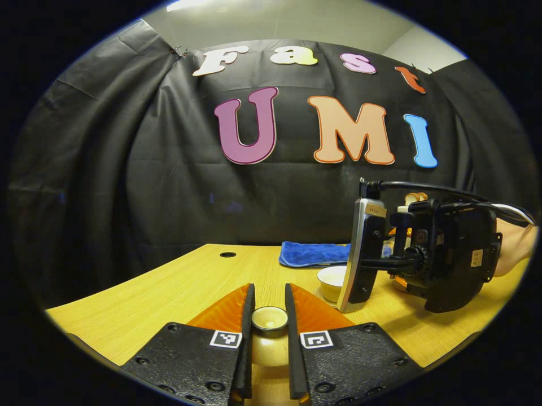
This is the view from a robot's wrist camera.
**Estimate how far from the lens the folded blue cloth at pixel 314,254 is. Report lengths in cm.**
43.4 centimetres.

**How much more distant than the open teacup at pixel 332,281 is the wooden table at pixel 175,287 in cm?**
4.8 centimetres.

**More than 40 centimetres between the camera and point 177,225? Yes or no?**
Yes.

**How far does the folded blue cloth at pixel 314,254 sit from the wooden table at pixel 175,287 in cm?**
33.3 centimetres.

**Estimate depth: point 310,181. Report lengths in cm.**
62.7 centimetres.

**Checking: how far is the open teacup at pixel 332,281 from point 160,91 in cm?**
96.0 centimetres.

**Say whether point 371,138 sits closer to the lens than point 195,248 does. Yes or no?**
Yes.

